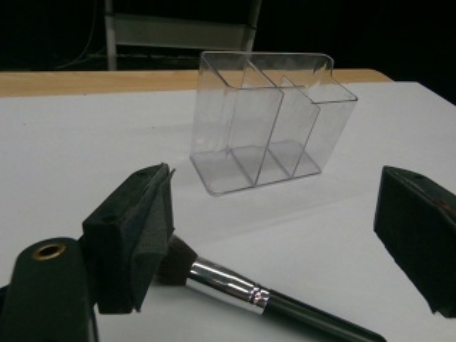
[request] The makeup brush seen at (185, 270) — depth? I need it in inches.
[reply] 7.5 inches
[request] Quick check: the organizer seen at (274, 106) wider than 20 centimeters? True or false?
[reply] false
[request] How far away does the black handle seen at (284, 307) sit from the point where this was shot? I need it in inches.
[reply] 7.4 inches
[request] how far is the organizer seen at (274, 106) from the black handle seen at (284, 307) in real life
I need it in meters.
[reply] 0.135 meters
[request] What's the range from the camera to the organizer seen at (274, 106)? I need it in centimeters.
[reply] 22.4 centimeters
